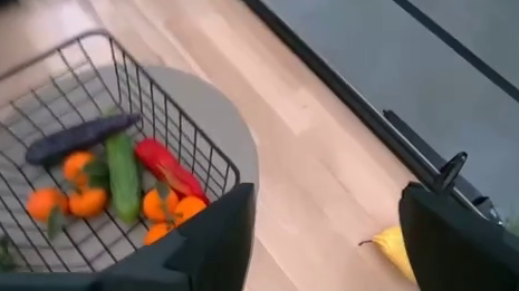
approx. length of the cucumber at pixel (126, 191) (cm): 12.4
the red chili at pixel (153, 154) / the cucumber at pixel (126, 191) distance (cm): 6.0
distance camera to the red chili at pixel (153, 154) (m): 0.480
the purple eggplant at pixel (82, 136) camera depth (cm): 46.9
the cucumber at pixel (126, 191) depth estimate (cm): 44.7
